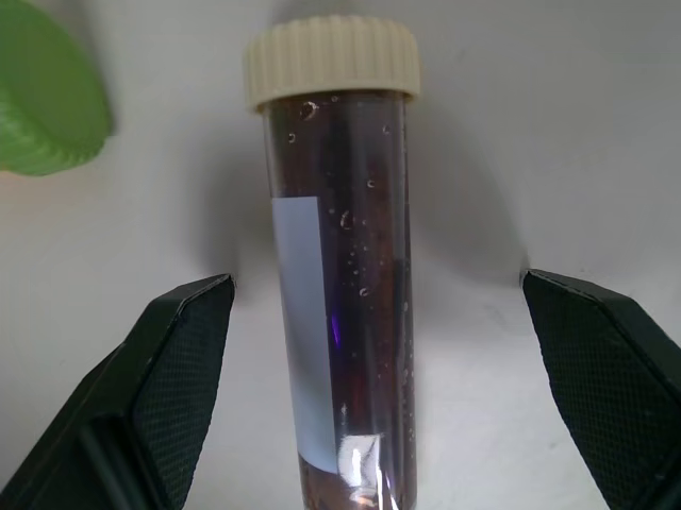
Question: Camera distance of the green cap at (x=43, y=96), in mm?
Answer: 84 mm.

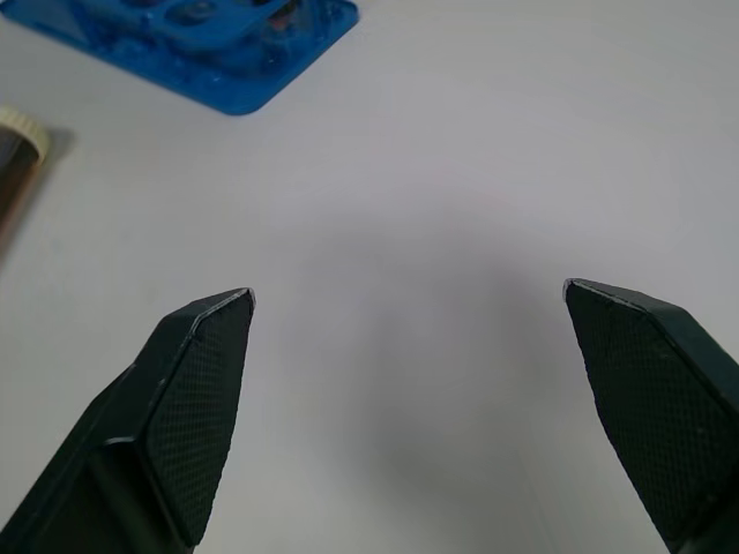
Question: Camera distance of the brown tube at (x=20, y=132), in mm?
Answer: 238 mm.

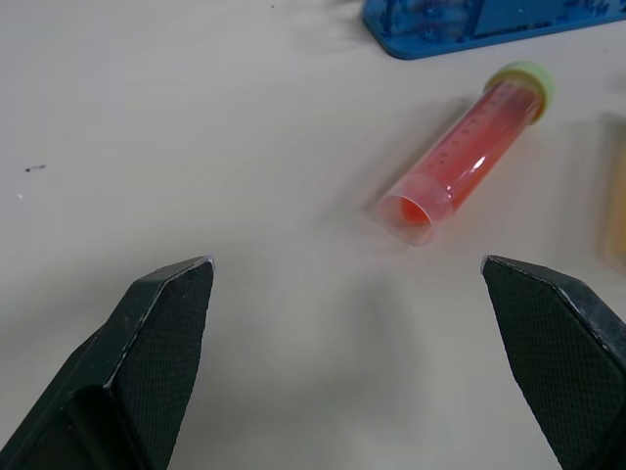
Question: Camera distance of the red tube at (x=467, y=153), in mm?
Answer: 171 mm.

